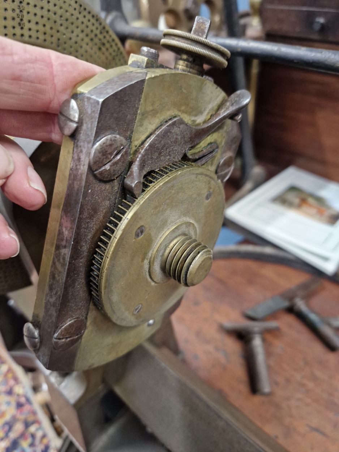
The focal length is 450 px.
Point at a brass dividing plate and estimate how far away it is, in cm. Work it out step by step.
Location: (145, 236)
Edge pixels: (106, 313), (201, 166)
Apparent size = √((201 - 106)² + (313 - 166)²) = 175 px
True size ≈ 7.7 cm
Distance = focal length · true size / apparent size = 450 · 7.7 / 175 = 19.8 cm
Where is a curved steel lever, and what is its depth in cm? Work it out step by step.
Location: (177, 141)
Edge pixels: (124, 182), (248, 92)
Apparent size = √((248 - 124)² + (182 - 92)²) = 153 px
True size ≈ 6.7 cm
Distance = focal length · true size / apparent size = 450 · 6.7 / 153 = 19.7 cm
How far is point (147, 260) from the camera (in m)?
0.21
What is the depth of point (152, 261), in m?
0.21
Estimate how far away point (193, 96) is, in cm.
20.5
